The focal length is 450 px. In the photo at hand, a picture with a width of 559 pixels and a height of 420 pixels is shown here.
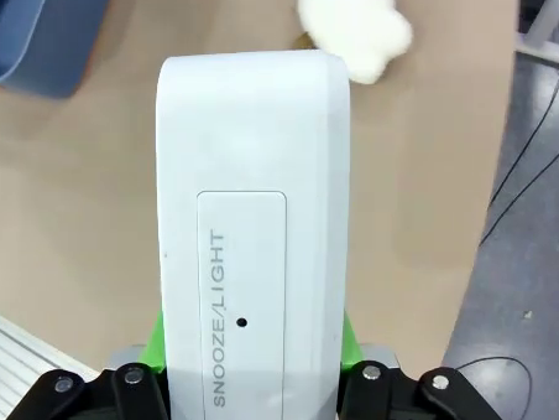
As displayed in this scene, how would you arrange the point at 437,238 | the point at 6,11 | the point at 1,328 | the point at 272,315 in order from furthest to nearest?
the point at 1,328 > the point at 6,11 > the point at 437,238 > the point at 272,315

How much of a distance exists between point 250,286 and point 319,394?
0.035 meters

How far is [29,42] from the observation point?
12.86 inches

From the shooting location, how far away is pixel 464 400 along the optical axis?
96mm

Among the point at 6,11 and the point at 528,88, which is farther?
the point at 528,88

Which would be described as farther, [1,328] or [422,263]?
[1,328]

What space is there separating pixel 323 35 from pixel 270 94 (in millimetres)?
265

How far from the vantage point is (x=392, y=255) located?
0.340m

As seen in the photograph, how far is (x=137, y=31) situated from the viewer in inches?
16.23

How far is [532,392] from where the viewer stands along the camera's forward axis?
42.58 inches

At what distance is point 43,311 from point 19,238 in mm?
85

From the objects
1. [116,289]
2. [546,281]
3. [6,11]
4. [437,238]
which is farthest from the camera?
[546,281]

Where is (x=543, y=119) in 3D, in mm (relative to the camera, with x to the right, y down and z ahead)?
(770, -253, 1132)

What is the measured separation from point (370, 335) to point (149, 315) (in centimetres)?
19.3

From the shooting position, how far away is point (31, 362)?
0.605 m

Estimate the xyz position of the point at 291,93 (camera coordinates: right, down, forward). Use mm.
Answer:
(3, -26, 99)

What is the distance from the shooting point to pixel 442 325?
0.325m

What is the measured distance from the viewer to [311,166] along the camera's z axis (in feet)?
0.333

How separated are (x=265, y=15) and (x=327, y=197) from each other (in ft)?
1.072

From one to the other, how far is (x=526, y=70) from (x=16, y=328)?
4.596ft

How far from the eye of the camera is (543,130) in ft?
3.710

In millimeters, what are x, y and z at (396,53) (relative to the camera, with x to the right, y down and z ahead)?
(90, -117, 321)

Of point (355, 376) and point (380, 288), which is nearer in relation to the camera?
point (355, 376)
